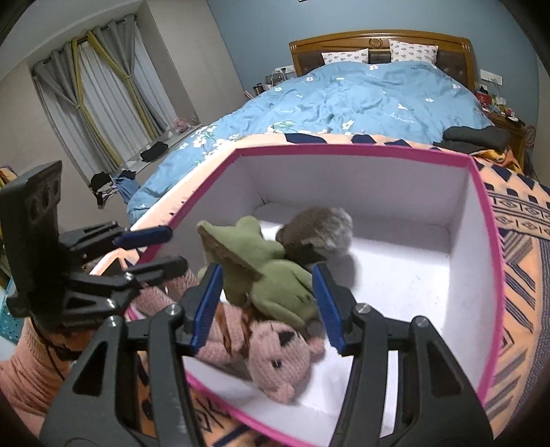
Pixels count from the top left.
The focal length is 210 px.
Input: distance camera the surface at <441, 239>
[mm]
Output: Approx. 181 mm.
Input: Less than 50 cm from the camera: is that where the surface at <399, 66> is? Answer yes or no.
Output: No.
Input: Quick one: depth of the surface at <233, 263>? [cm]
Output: Approx. 17.0 cm.
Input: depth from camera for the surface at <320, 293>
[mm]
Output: Approx. 96 mm.
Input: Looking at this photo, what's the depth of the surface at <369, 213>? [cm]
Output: Approx. 23.3 cm.
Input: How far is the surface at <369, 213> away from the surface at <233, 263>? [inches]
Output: Approx. 6.6 in.
